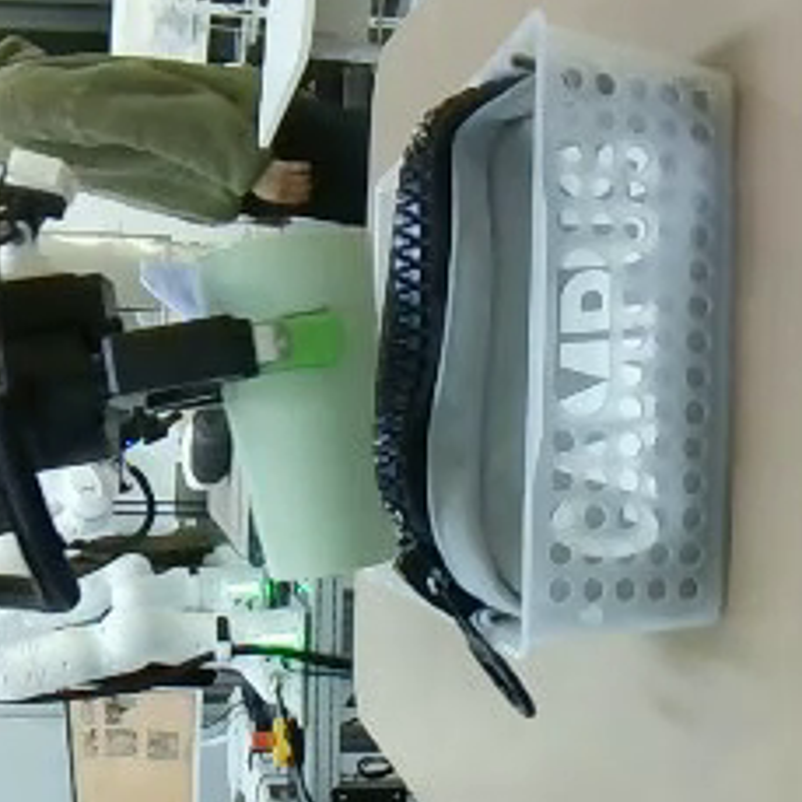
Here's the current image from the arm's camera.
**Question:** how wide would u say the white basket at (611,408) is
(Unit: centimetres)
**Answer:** Roughly 8.3 centimetres.

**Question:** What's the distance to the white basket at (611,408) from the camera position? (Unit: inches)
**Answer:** Estimated at 16.8 inches.

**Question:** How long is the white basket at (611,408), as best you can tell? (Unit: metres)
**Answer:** 0.197 metres or so.

